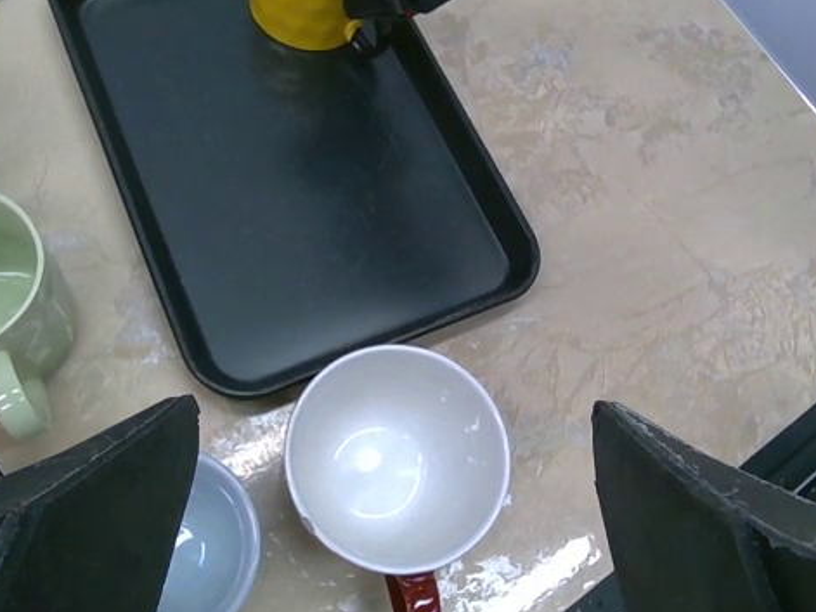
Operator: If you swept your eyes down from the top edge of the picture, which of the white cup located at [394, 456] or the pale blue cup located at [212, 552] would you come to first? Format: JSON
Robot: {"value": "the white cup"}
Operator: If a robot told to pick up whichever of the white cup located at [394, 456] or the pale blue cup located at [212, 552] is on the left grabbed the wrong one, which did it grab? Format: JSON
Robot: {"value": "the white cup"}
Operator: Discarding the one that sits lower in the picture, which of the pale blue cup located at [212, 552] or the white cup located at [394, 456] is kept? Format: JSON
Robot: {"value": "the white cup"}
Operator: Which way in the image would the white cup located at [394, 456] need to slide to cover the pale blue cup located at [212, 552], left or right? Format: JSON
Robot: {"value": "left"}
